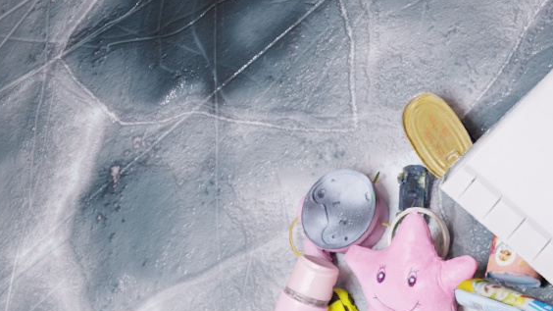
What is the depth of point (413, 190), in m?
1.200
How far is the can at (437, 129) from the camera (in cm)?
121.3
